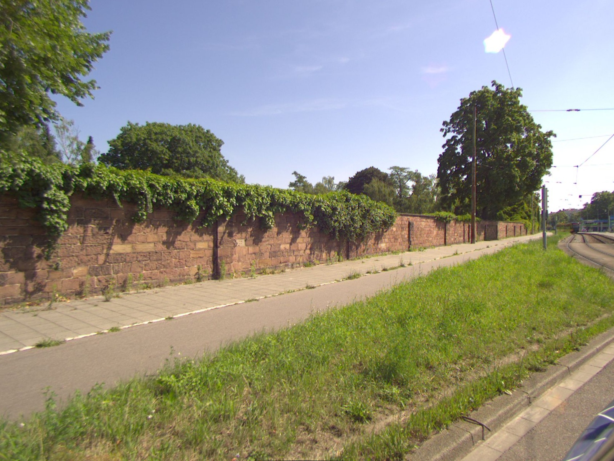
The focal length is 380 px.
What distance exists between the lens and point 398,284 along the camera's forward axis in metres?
7.81

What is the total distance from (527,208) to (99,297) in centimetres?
8242

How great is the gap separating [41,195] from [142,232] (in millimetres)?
2050

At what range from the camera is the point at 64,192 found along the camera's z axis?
23.1 feet

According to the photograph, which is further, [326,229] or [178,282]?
[326,229]

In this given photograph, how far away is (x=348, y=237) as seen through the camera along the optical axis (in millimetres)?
15386

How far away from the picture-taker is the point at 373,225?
17.7 meters

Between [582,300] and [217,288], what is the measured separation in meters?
6.98

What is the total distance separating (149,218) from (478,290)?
718 cm

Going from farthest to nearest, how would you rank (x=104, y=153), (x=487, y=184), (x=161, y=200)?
1. (x=104, y=153)
2. (x=487, y=184)
3. (x=161, y=200)

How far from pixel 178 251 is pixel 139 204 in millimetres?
1449

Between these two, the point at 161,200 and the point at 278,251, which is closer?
the point at 161,200

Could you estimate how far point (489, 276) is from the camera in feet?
31.7

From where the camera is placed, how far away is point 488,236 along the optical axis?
1475 inches

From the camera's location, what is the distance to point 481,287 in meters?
8.17

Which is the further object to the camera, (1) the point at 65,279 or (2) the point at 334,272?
(2) the point at 334,272

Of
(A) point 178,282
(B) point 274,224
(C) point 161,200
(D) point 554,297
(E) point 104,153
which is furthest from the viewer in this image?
(E) point 104,153

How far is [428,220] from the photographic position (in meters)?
24.3

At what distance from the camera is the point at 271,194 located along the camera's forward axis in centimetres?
1144

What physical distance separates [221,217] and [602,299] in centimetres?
859

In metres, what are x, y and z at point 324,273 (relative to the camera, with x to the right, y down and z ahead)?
(0.53, 1.23, 11.43)

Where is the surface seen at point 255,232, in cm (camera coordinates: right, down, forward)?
(-155, 4, 1137)

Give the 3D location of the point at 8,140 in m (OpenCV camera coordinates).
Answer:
(-40.22, -11.70, 50.92)
